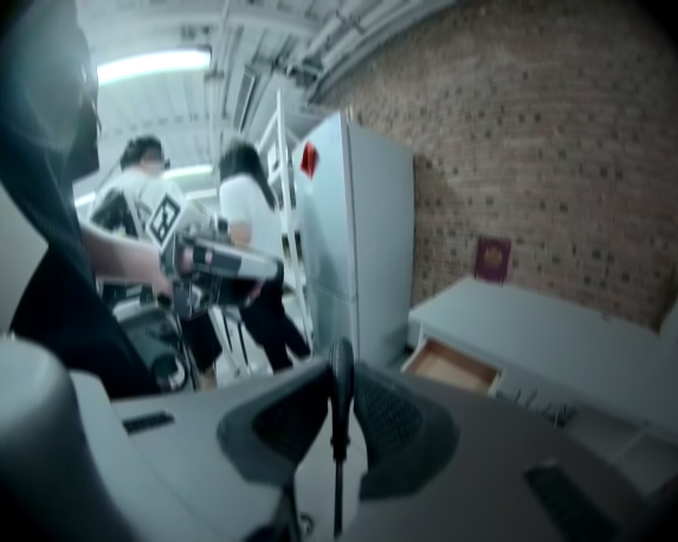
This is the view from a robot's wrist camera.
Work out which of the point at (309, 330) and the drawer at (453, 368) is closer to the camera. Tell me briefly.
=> Should be the drawer at (453, 368).
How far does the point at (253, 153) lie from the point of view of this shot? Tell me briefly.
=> Roughly 30.1 inches.
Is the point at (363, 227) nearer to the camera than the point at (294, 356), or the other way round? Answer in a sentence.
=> The point at (363, 227) is nearer.
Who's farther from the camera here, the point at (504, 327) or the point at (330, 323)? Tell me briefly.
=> Probably the point at (330, 323).
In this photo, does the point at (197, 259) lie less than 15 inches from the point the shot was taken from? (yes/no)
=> yes
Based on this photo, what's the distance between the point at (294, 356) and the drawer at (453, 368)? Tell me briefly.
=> Somewhere around 45.5 inches.
